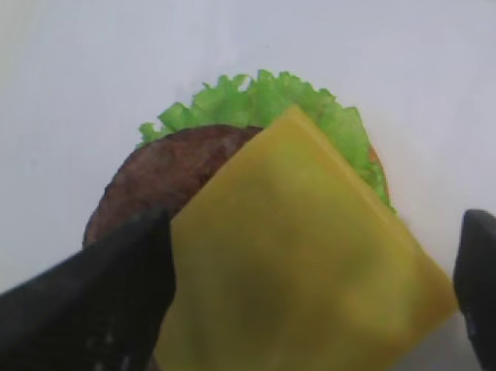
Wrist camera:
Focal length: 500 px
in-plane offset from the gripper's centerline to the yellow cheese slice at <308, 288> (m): left by 0.002 / down by 0.033
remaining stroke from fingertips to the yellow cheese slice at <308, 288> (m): 0.026
